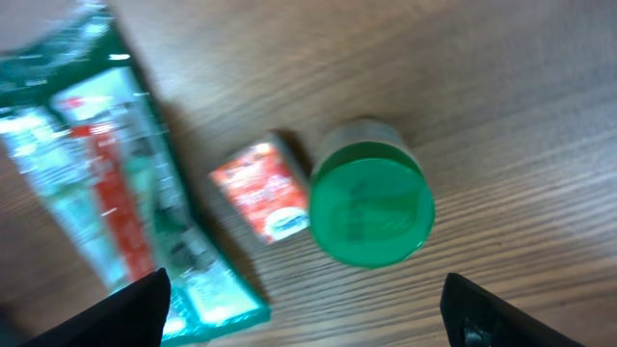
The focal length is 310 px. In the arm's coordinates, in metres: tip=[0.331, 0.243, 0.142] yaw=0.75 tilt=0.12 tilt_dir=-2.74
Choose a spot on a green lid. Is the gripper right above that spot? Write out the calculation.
Green lid: at (371, 197)
Spot straight below the gripper: (321, 191)
Offset right in the image ≈ 0.025 m
Offset up in the image ≈ -0.001 m
Image right, in the arm's axes = (cos(yaw), sin(yaw)) = (cos(0.75), sin(0.75)) = (0.732, 0.682)
Image up, in the arm's axes = (-sin(yaw), cos(yaw)) = (-0.682, 0.732)
Move = offset right × image right + offset up × image up = 0.025 × (0.732, 0.682) + (-0.001) × (-0.682, 0.732) = (0.019, 0.016) m
New position = tip + move = (0.331, 0.243) + (0.019, 0.016) = (0.350, 0.259) m
Length of the move = √(0.019² + 0.016²) = 0.025 m
Lined up (within 0.02 m)? 0.025 ≥ 0.02, so no
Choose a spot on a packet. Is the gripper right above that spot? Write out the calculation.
Packet: at (260, 179)
Spot straight below the gripper: (321, 191)
Offset right in the image ≈ -0.047 m
Offset up in the image ≈ -0.020 m (measured parallel to the ground, though from here the point appears above the landing spot)
Image right, in the arm's axes = (cos(yaw), sin(yaw)) = (cos(0.75), sin(0.75)) = (0.732, 0.682)
Image up, in the arm's axes = (-sin(yaw), cos(yaw)) = (-0.682, 0.732)
Move = offset right × image right + offset up × image up = -0.047 × (0.732, 0.682) + (-0.020) × (-0.682, 0.732) = (-0.021, -0.047) m
New position = tip + move = (0.331, 0.243) + (-0.021, -0.047) = (0.310, 0.196) m
Length of the move = √((-0.021)² + (-0.047)²) = 0.051 m
Lined up (within 0.02 m)? 0.051 ≥ 0.02, so no
